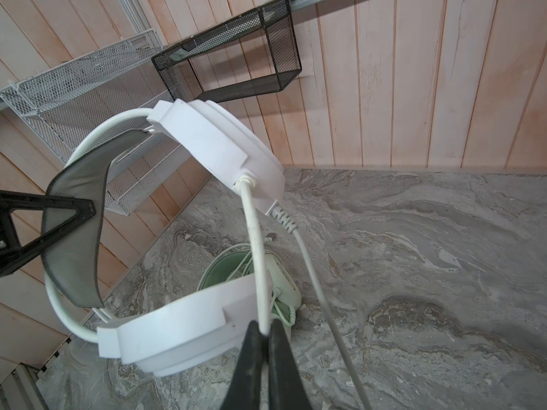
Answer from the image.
**Question:** How far is it from the surface at (x=55, y=82) over to the surface at (x=78, y=55) (centimetres)? A rough figure will do.
**Answer:** 19

**Question:** depth check: the surface at (x=78, y=55) vs the surface at (x=143, y=229), which is farther
**Answer:** surface at (x=143, y=229)

**Question:** depth of the surface at (x=399, y=195)
In centimetres, please. A rough figure will do.
**Answer:** 52

**Question:** I'd like the distance from the camera to the surface at (x=501, y=125). In centimetres, please. A rough figure will do.
**Answer:** 47

**Question:** how far away is the surface at (x=223, y=142) from the camera in this shot
In centimetres, please. A rough figure will do.
**Answer:** 15

**Question:** What is the distance between the camera and the surface at (x=175, y=333) (centimetres)? A rough figure will do.
**Answer:** 13

**Question:** Estimate depth: the surface at (x=55, y=82). In centimetres, please. A rough figure will do.
**Answer:** 42

**Question:** What's the distance between the surface at (x=501, y=125) and the surface at (x=143, y=229) (centimetres)? A rough figure will do.
**Answer:** 93

